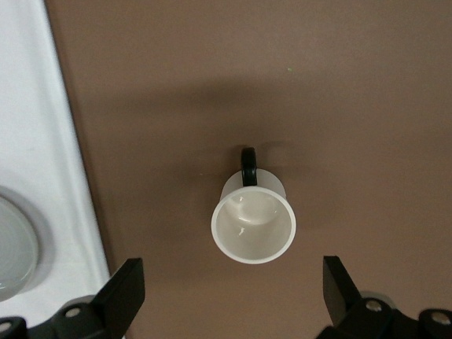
Is the mug seen at (253,222) still farther away than 16 inches along the line the tool tip is pointing? (Y/N)
N
In which lateral direction, left or right, does the mug seen at (253,222) sit relative to the gripper?
right
